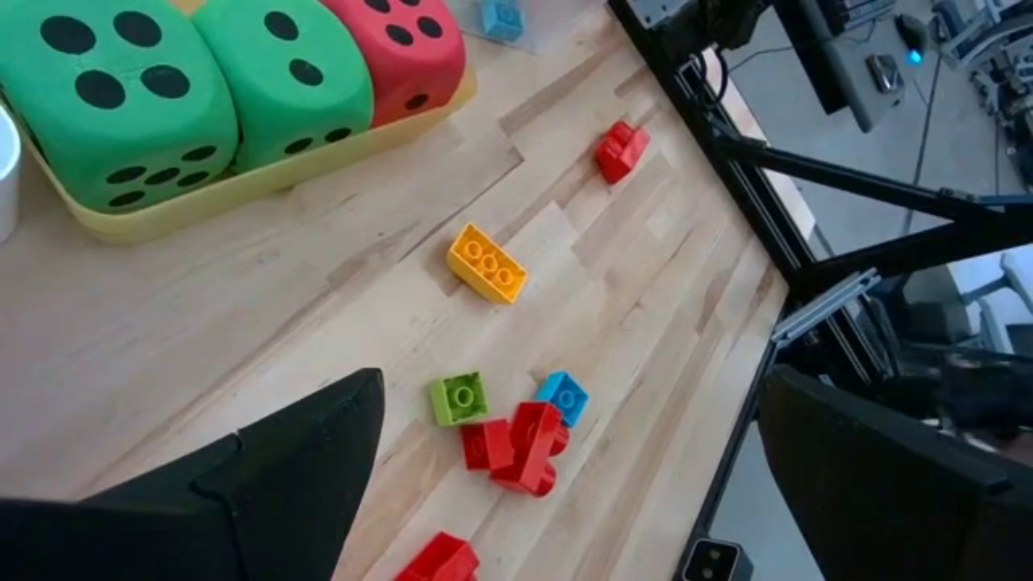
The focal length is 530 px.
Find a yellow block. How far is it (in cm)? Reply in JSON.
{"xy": [481, 265], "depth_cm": 39.2}
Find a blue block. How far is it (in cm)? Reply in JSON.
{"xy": [560, 392], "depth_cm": 40.8}
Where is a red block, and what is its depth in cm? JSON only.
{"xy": [486, 436], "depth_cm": 35.1}
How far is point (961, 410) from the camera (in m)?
0.683
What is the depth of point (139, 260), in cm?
28.3
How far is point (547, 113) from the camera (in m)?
0.510
